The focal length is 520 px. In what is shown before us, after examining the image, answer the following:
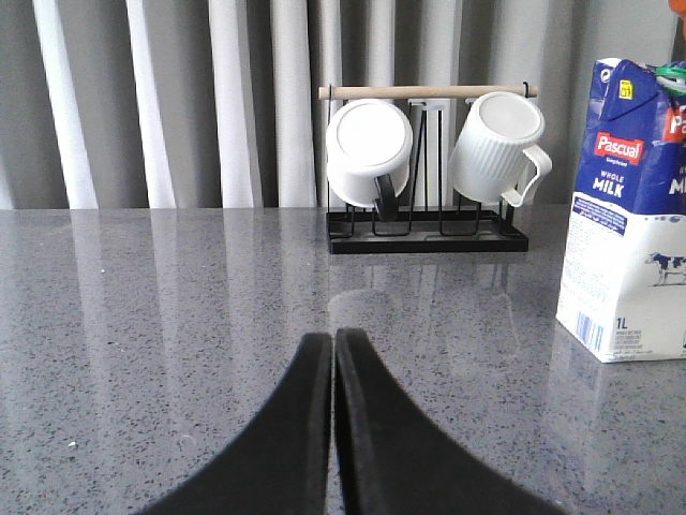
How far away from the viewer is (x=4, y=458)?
0.279 m

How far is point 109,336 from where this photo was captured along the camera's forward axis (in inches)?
15.84

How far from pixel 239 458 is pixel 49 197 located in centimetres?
82.9

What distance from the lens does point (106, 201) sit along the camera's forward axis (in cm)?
76.3

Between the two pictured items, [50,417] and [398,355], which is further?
[398,355]

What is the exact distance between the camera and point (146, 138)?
2.405 feet

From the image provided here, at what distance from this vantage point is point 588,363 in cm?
36.9

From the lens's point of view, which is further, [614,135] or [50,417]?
[614,135]

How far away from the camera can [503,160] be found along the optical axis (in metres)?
0.533

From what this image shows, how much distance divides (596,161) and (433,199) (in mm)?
355

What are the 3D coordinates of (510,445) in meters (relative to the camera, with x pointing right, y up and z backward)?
(0.091, -0.115, -0.289)

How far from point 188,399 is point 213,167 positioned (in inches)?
19.87

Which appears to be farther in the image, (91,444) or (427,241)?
(427,241)

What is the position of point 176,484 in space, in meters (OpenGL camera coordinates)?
(-0.082, -0.122, -0.259)

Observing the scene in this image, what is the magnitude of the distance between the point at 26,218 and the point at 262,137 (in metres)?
0.331

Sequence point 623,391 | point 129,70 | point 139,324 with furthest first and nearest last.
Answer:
point 129,70
point 139,324
point 623,391

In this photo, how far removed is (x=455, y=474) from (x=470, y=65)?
0.761 meters

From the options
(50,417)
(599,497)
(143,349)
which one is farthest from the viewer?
(143,349)

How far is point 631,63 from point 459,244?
273 millimetres

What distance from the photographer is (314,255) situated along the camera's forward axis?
568 mm

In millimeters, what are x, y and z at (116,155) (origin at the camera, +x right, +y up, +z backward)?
(-326, 113, -759)

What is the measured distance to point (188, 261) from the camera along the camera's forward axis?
55.4 cm

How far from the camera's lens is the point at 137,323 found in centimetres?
42.1
